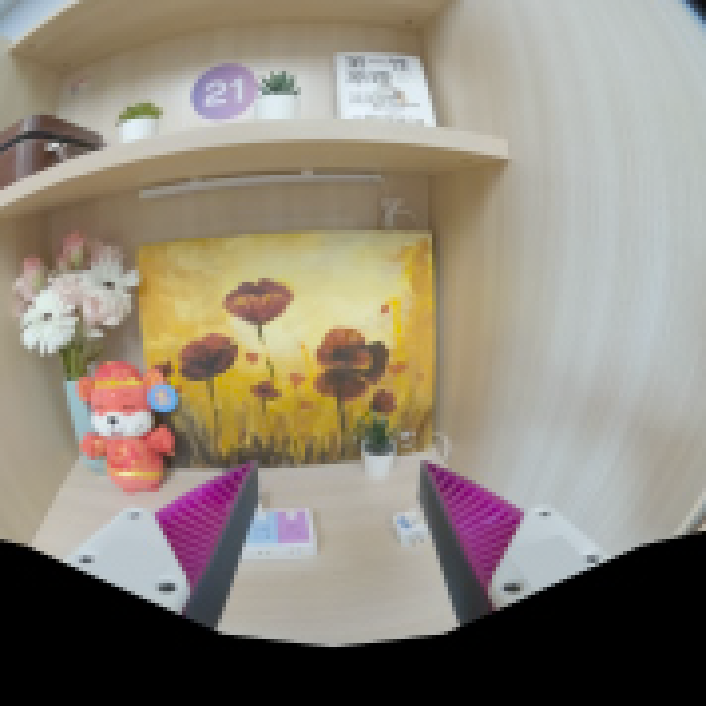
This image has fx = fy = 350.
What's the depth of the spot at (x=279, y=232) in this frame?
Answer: Roughly 54.7 centimetres.
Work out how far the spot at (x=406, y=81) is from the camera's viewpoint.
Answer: Looks like 43.8 centimetres.
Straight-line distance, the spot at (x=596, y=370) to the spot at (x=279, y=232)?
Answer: 50.1 centimetres
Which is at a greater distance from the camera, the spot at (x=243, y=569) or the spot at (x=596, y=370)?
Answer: The spot at (x=243, y=569), by depth.
